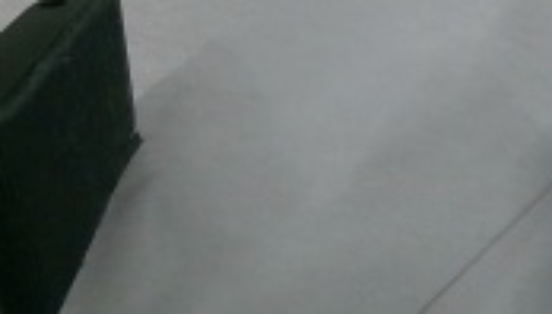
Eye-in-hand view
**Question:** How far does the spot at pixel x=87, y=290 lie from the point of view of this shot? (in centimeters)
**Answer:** Close to 10.7 cm.

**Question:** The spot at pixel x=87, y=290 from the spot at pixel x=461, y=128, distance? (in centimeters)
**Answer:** roughly 6.3 cm

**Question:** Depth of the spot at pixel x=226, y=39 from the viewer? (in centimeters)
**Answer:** I'd estimate 11.7 cm.

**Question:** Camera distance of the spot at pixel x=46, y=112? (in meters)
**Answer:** The camera is 0.078 m from the spot at pixel x=46, y=112.

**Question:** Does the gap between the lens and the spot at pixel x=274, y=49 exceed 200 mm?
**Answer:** no

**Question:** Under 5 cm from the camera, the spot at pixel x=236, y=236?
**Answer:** no

